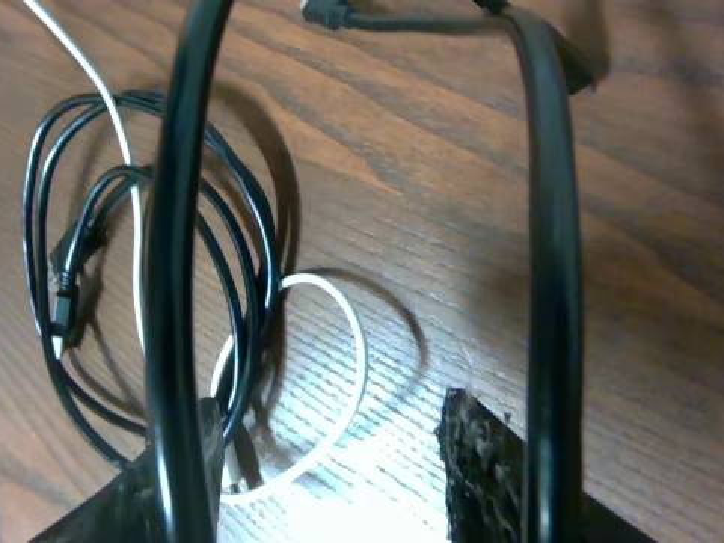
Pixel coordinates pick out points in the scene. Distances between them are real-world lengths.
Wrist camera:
The straight-line distance between point (213, 125) and point (447, 311) is 114 mm.
The straight-line distance between point (195, 472) and point (358, 49) is 145 mm.
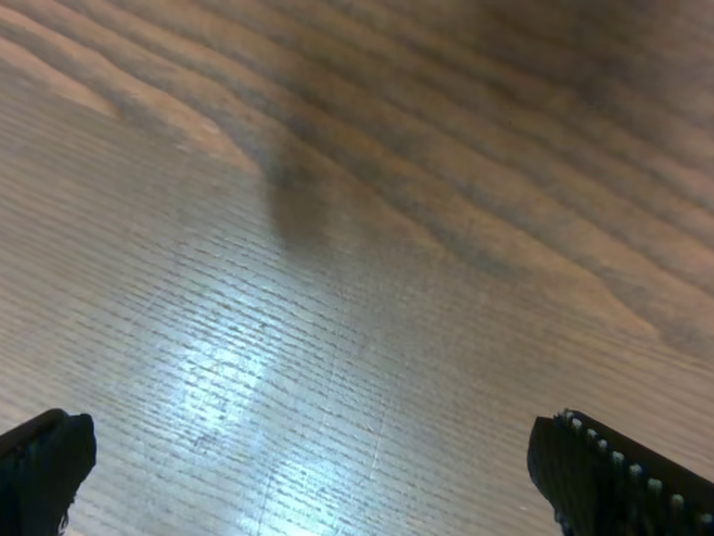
The straight-line distance between point (354, 413) and point (601, 180) is 128 mm.
The straight-line distance between point (698, 137) and point (73, 490) is 217 mm.
